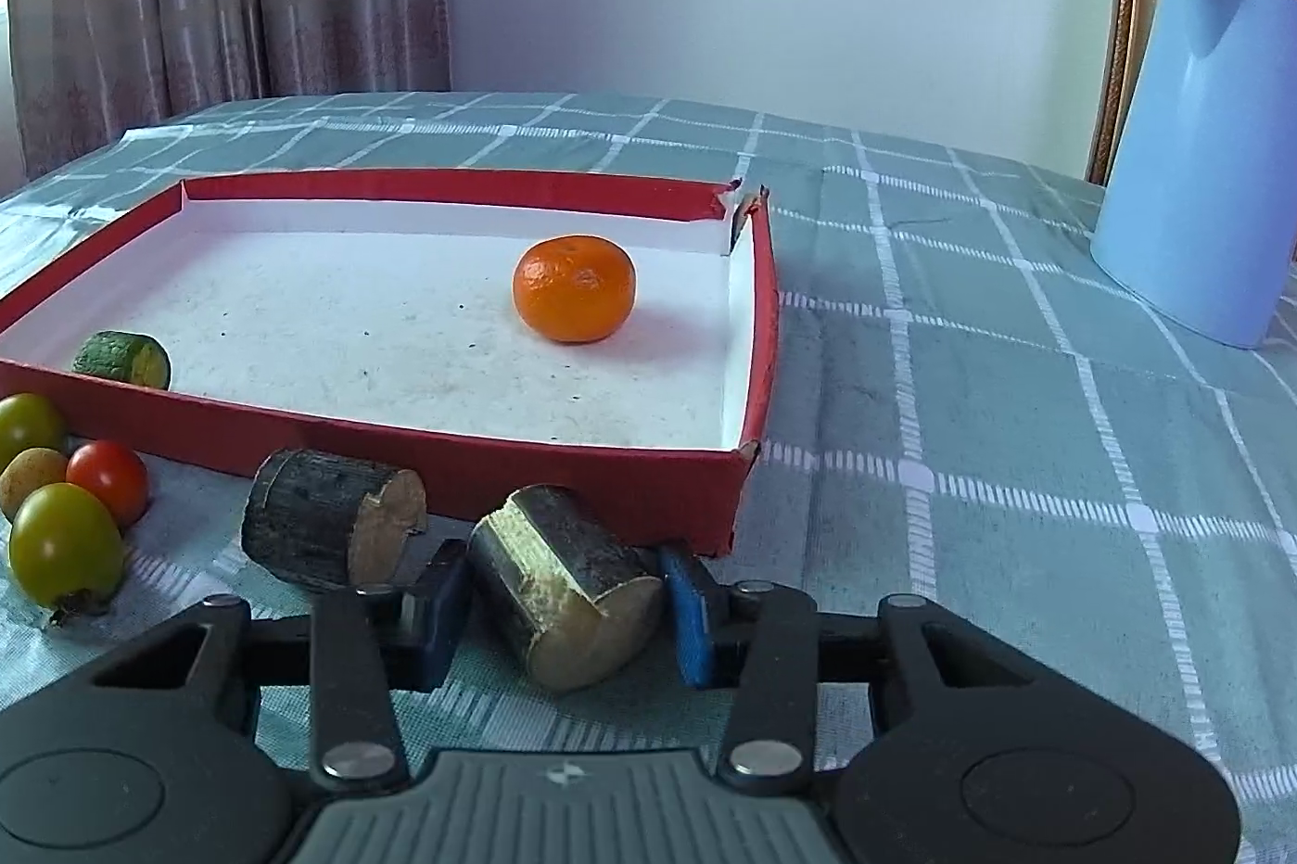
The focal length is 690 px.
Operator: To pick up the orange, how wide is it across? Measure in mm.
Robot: 46
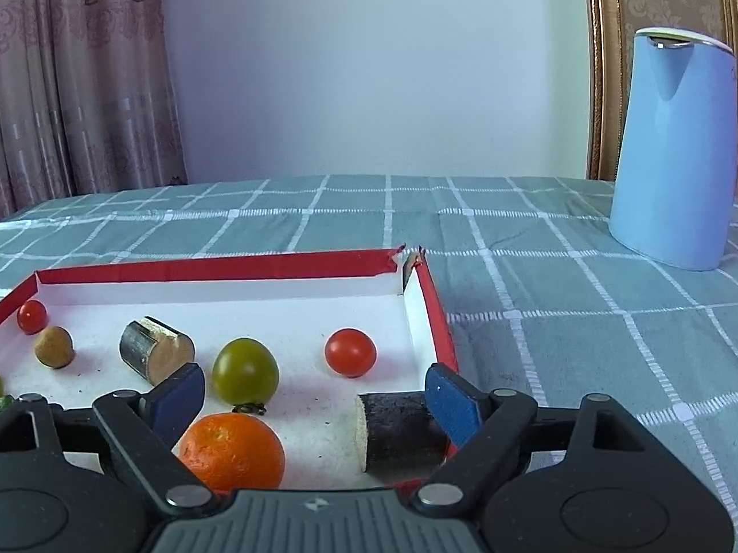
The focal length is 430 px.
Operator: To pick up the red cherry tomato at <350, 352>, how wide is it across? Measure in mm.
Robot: 29
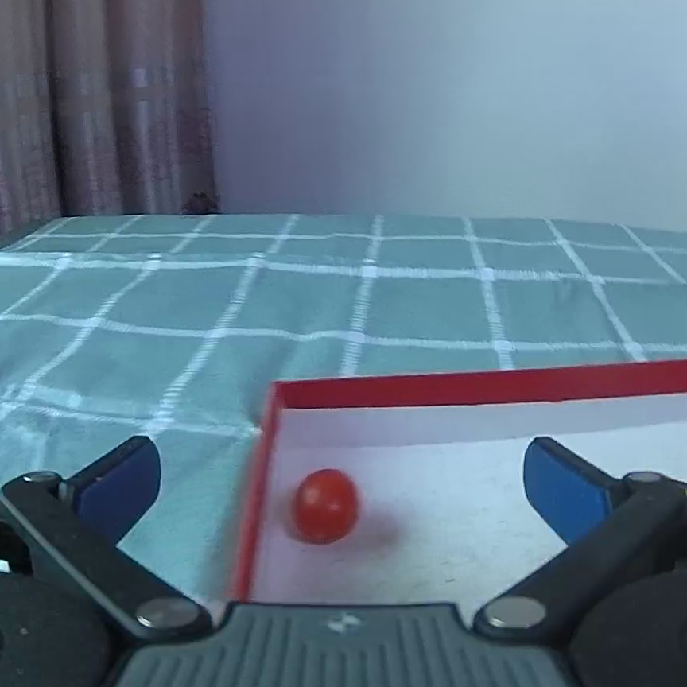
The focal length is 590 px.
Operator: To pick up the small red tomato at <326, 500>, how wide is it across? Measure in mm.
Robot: 25
